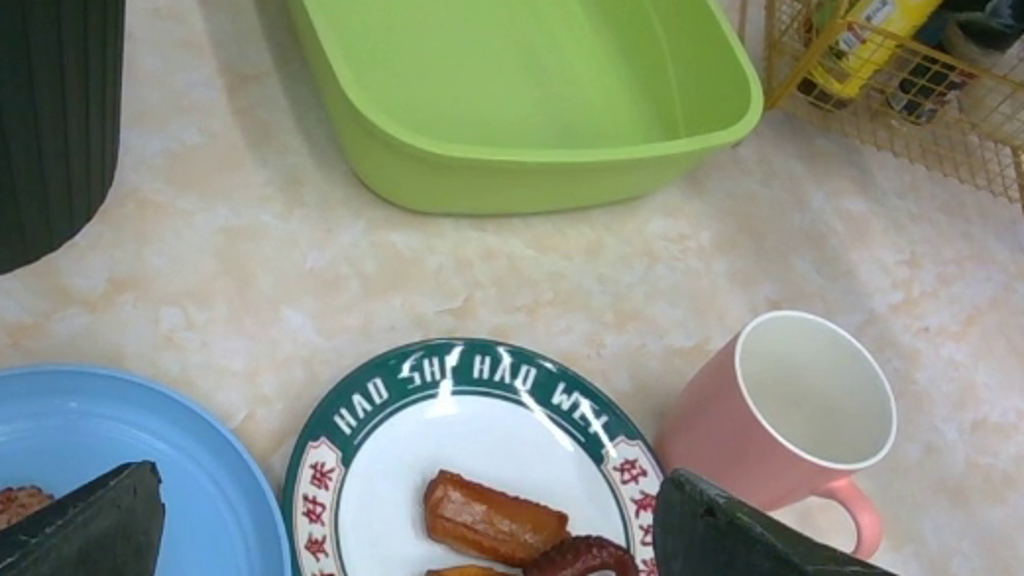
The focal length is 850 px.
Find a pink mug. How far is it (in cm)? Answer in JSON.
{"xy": [763, 453], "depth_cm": 37.7}
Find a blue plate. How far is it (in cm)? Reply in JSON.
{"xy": [40, 427], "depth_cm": 38.5}
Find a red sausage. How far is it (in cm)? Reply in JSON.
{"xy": [584, 555], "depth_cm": 38.4}
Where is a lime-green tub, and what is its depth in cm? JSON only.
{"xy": [527, 56], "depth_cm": 60.8}
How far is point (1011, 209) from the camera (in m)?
0.660
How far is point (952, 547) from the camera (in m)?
0.486
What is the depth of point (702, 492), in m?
0.126
